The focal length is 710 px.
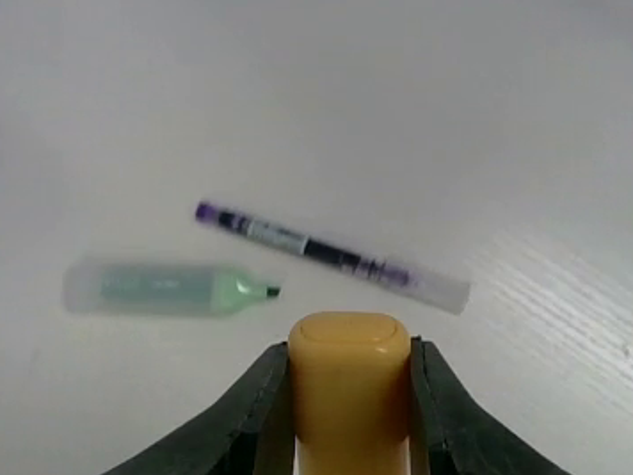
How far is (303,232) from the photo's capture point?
13.78 inches

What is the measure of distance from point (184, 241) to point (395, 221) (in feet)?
0.344

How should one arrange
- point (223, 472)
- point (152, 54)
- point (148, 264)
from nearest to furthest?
point (223, 472)
point (148, 264)
point (152, 54)

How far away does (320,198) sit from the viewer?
1.159 feet

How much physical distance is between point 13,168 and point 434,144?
214 millimetres

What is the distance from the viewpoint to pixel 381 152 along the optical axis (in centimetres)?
35.6

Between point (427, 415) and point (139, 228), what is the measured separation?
27.9 cm

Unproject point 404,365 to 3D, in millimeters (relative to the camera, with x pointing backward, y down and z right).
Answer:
(-130, 24, 17)

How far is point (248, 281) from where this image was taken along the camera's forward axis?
33.9 cm

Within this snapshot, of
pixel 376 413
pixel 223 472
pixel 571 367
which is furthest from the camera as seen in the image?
pixel 571 367

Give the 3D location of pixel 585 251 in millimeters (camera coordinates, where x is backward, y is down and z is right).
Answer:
(-336, 7, 133)

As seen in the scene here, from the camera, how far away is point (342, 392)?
0.132m

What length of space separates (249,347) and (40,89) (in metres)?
0.175

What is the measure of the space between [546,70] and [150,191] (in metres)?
0.212

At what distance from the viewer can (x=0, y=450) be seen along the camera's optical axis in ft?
1.113

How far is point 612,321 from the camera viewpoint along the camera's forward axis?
327 mm

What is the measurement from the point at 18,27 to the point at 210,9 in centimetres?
10.2

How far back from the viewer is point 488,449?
0.086 metres

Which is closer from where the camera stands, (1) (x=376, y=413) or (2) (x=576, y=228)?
(1) (x=376, y=413)

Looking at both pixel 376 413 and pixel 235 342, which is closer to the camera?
pixel 376 413

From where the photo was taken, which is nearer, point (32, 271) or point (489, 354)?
point (489, 354)

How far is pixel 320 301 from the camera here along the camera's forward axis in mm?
342

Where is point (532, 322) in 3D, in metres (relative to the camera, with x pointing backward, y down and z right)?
(-0.331, 0.041, 0.104)
